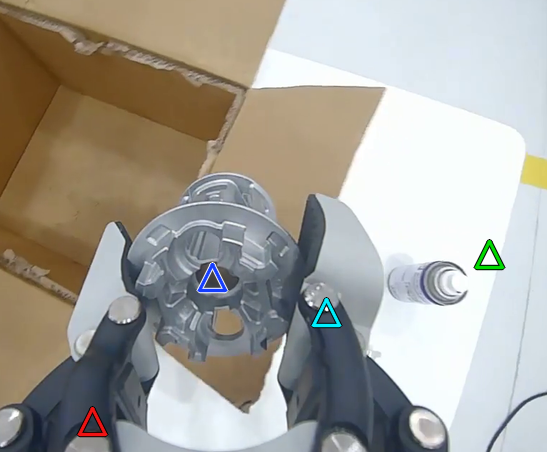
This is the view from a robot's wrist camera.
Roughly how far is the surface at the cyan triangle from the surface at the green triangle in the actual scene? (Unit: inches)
18.0

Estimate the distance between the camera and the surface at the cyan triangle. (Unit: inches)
3.2

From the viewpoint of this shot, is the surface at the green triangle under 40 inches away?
Yes

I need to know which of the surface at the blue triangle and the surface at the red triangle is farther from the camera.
surface at the blue triangle

